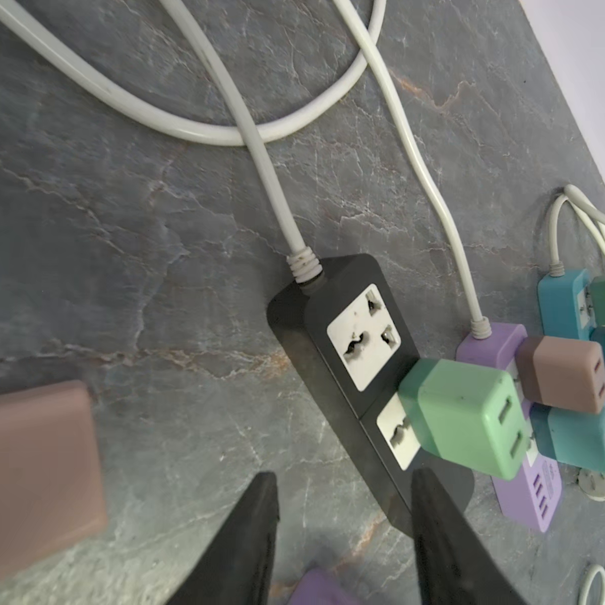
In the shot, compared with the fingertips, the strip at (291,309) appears higher.
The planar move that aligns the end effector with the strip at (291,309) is 0.02 meters left and 0.02 meters up.
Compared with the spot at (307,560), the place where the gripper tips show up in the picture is higher.
